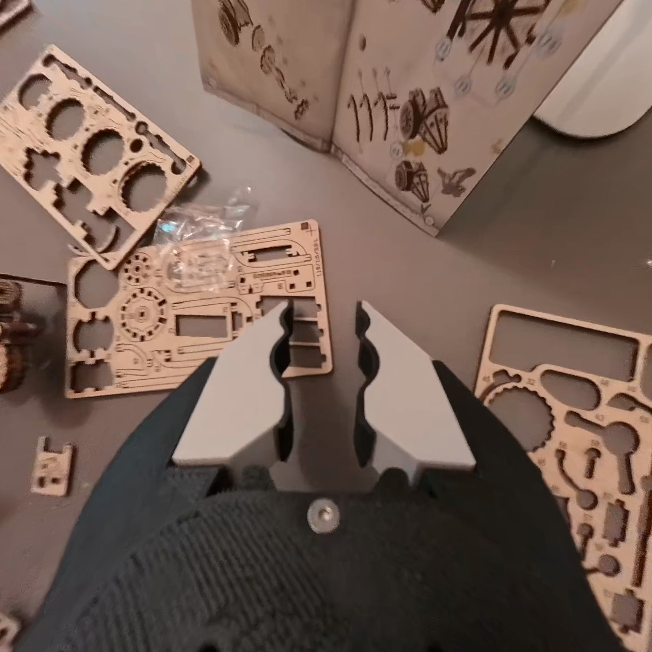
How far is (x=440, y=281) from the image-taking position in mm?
154

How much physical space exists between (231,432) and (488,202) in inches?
6.81

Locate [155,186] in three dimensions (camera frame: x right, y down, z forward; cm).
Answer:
(-11.3, -9.3, 18.2)

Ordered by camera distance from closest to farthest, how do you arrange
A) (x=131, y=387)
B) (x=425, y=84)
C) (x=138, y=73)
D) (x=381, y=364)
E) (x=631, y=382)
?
(x=381, y=364), (x=425, y=84), (x=631, y=382), (x=131, y=387), (x=138, y=73)

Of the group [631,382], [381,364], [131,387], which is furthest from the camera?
[131,387]

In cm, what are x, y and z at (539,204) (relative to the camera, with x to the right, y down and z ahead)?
(11.7, -6.7, 15.1)

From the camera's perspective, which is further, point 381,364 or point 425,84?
point 425,84

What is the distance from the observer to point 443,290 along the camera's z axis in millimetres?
153

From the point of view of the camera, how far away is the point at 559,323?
0.143 m

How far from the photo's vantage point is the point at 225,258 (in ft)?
0.552

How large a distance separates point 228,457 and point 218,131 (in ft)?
0.667

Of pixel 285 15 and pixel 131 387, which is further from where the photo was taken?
pixel 131 387

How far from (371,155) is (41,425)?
0.846 feet

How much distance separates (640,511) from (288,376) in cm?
18.1

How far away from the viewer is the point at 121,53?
0.197 metres

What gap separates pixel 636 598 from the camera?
0.125 meters

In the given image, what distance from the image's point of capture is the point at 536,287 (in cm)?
14.7

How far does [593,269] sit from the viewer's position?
144 mm

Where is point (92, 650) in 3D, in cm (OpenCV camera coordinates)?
(-3.1, 4.3, 3.6)

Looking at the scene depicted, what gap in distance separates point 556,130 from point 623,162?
0.039m

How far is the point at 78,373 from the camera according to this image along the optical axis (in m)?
0.174

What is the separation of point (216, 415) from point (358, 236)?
12.7cm

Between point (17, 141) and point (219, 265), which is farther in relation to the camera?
point (17, 141)
